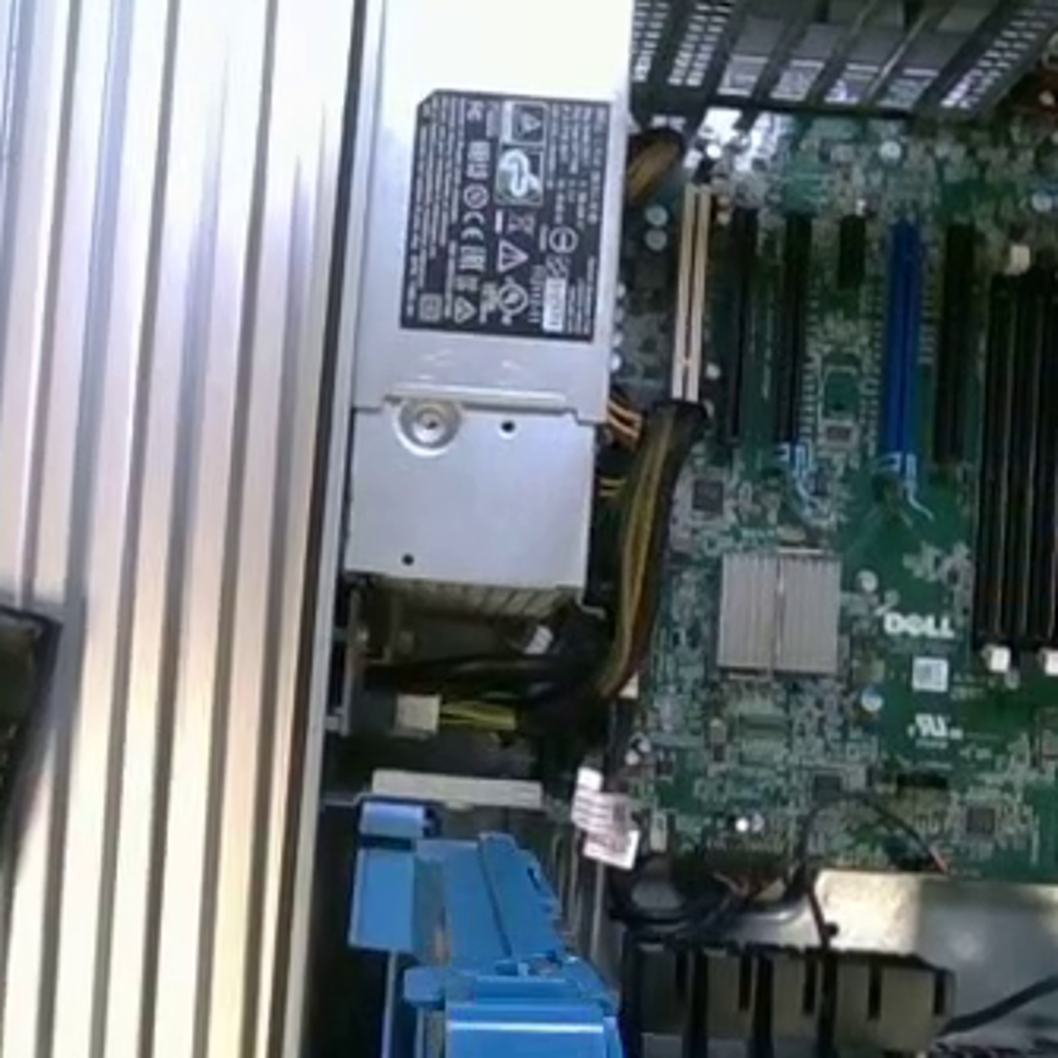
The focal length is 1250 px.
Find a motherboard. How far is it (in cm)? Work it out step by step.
Position in the image: (999, 551)
Edges: (1020, 876), (1030, 108)
Size in pixels = sqrt((1030 - 1020)^2 + (876 - 108)^2) = 768 px
Real size: about 28.7 cm
Distance = focal length * real size / size in pixels = 1250 * 28.7 / 768 = 46.7 cm
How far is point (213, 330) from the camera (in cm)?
49.2
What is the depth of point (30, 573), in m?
0.49
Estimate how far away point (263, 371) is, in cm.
49.1
